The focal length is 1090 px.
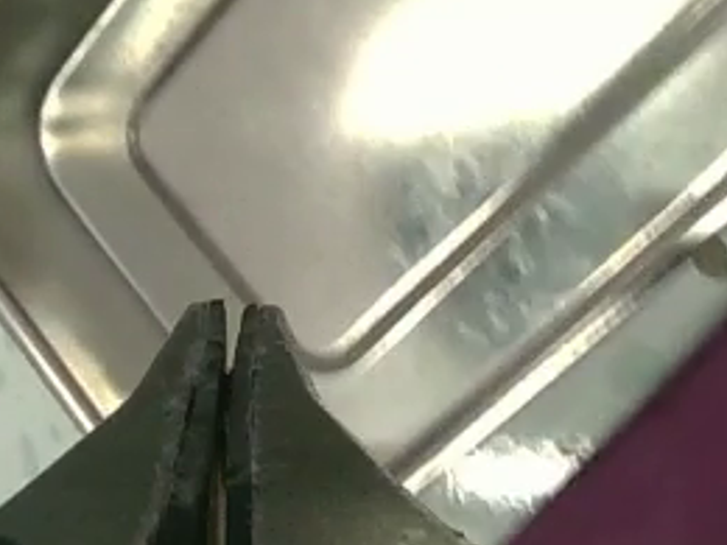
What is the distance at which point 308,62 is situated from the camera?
0.274m

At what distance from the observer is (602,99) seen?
0.803ft

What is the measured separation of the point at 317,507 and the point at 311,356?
20.6 centimetres

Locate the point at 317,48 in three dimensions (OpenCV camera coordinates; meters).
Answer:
(-0.012, -0.057, 0.272)

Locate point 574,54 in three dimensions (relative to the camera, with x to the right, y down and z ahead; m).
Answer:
(0.048, -0.049, 0.245)

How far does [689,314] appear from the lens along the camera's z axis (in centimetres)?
24.6

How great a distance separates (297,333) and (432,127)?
0.067 m

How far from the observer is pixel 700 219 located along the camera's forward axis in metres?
0.239

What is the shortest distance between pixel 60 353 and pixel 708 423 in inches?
6.11

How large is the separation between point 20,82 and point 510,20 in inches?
5.47

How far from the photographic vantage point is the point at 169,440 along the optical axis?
97 mm

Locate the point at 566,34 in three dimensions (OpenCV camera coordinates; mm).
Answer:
(46, -54, 245)

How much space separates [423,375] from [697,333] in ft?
0.220

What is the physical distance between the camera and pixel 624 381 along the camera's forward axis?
10.05 inches

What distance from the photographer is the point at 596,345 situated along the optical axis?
0.842ft

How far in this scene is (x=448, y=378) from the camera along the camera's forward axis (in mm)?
274

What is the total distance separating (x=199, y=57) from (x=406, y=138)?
63mm

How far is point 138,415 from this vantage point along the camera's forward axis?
10.4 cm
